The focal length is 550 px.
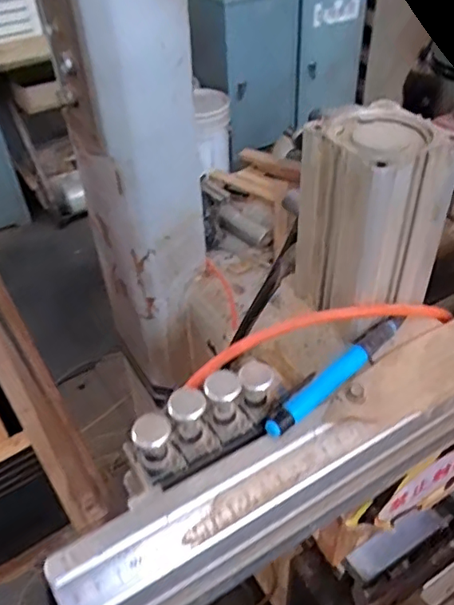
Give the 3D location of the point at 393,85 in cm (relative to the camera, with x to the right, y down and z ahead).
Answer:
(38.8, -50.4, 127.8)

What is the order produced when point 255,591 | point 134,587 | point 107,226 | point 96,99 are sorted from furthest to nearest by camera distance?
1. point 255,591
2. point 107,226
3. point 96,99
4. point 134,587

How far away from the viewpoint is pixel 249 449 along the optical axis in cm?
29.3

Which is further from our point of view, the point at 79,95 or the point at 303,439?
the point at 79,95

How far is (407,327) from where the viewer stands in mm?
353

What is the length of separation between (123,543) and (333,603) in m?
0.369

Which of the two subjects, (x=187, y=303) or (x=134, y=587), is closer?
(x=134, y=587)

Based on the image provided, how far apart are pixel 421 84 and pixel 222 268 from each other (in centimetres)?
54.5

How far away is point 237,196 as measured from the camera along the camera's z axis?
1133 mm

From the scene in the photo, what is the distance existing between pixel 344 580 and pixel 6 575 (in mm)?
549

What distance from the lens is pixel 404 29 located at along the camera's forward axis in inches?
47.19

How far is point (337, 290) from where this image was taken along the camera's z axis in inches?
13.01

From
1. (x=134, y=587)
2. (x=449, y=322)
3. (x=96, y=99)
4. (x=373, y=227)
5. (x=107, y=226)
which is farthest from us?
(x=107, y=226)

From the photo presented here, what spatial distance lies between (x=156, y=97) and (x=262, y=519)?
23.64 inches

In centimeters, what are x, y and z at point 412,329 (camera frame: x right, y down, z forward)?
(12.0, 1.7, 35.4)

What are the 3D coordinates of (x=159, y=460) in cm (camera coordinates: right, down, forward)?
(-3.5, 8.2, 28.5)

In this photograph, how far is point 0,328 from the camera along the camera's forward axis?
61.1 cm

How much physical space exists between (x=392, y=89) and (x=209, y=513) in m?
1.239

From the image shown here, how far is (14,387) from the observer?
669 mm

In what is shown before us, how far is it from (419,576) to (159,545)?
34.3 centimetres

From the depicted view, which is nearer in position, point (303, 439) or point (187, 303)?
point (303, 439)

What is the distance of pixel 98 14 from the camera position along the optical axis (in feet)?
2.119

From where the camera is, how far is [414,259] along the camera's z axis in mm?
333
